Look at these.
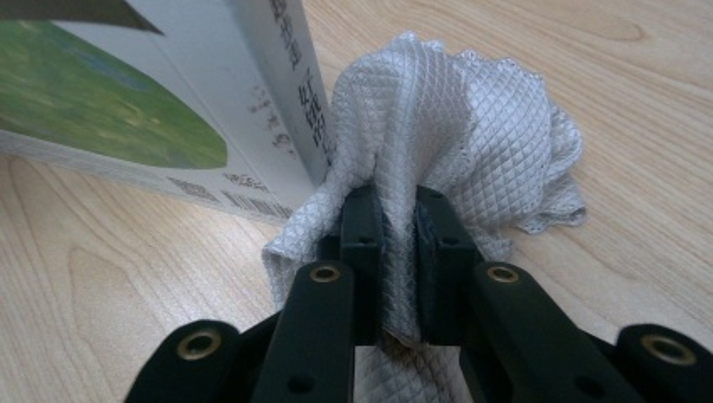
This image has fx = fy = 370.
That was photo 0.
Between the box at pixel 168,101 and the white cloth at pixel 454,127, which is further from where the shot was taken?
the white cloth

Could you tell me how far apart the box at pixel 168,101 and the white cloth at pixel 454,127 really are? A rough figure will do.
about 8 centimetres

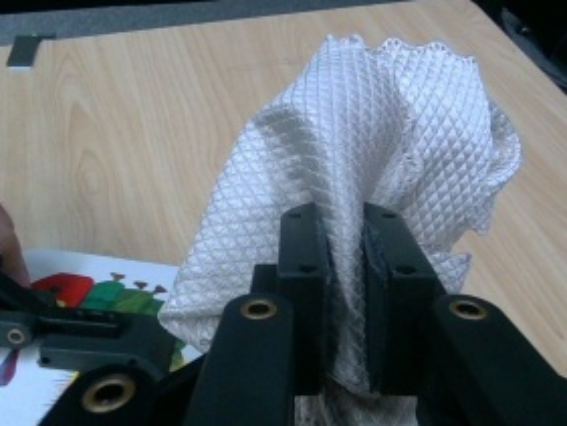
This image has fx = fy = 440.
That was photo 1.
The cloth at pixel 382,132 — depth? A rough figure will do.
about 11 centimetres

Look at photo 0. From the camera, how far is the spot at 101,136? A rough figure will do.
about 10 centimetres

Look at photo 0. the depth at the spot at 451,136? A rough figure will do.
about 11 centimetres

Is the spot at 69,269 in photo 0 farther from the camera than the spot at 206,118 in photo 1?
no

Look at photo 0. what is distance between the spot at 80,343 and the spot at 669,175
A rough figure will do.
about 21 centimetres

